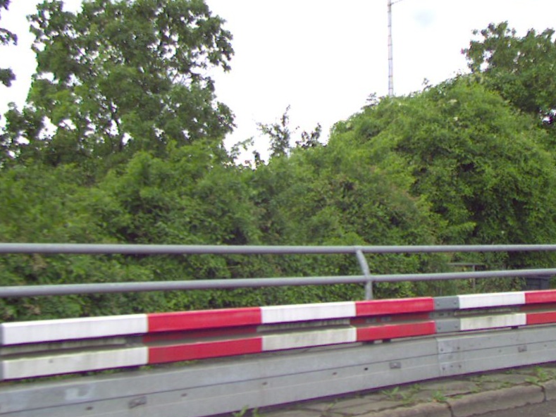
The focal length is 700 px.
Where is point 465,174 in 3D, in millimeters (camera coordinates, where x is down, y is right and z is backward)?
(-713, 4110, -15419)

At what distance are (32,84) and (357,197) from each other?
13114mm

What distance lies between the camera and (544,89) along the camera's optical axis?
34.5 metres

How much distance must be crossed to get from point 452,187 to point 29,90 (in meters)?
11.8

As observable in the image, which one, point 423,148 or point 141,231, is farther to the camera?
point 423,148

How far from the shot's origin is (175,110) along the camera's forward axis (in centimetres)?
2081

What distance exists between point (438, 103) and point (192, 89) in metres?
6.62

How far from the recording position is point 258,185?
378 inches

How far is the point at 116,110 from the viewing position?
22757 mm

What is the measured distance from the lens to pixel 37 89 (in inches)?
820

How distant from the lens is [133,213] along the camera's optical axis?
8.63 m

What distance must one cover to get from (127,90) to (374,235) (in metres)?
10.6

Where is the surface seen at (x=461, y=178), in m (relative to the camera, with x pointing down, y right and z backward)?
(-0.62, 3.97, -15.23)

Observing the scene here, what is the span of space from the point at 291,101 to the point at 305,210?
5629 mm

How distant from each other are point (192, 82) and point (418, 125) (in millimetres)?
6680

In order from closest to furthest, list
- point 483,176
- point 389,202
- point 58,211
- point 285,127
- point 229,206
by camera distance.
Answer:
point 58,211, point 229,206, point 389,202, point 483,176, point 285,127

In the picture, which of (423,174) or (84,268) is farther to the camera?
(423,174)

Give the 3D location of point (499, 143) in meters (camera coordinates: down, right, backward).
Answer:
(-1.39, 4.92, -15.62)

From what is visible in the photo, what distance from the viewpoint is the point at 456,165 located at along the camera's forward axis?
50.4ft

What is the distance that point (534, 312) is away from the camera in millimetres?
6829

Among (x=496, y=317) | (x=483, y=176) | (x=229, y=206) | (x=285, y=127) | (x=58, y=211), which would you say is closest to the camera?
(x=496, y=317)

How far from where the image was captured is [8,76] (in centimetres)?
1524

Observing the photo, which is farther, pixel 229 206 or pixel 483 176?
pixel 483 176
